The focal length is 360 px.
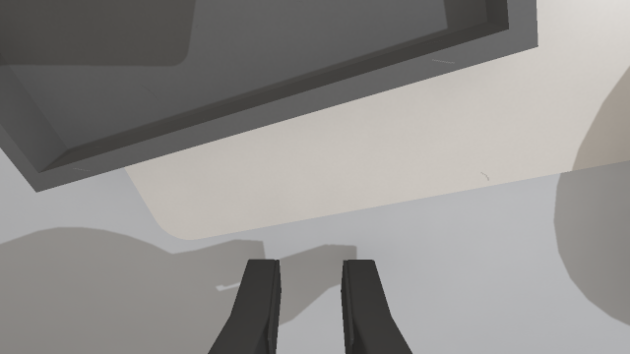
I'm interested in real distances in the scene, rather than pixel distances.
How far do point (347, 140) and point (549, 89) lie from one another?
5.3 centimetres

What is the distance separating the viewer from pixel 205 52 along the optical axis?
3.60 inches

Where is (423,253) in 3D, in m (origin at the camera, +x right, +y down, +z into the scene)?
(0.037, 0.026, 0.124)

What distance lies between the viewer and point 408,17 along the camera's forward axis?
83 mm

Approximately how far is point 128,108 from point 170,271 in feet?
0.222

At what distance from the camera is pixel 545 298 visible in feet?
0.422

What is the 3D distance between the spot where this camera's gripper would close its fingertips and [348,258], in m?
0.016

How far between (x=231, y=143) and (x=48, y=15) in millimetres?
55

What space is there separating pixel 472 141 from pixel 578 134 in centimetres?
2.7

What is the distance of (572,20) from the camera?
8.3cm

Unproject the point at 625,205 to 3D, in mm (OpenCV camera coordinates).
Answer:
(93, 8, 108)

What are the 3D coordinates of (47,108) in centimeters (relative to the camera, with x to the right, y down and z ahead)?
(-7.7, -2.0, 10.3)

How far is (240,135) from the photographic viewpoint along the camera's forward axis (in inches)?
4.15

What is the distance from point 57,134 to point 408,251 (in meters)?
0.116

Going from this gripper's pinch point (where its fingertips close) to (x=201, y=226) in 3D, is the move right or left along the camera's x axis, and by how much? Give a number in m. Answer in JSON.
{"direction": "left", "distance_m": 0.038}

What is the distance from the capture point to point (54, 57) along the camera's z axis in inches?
3.77

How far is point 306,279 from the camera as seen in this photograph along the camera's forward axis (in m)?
0.135

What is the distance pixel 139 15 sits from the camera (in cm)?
8.8

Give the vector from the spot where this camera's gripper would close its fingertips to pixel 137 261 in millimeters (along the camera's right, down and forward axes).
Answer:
(-67, -1, 17)

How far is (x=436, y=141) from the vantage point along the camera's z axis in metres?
0.101

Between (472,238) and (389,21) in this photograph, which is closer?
(389,21)

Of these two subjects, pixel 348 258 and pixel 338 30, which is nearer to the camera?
pixel 338 30

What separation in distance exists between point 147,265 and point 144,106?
2.69 inches

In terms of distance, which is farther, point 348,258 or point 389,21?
point 348,258
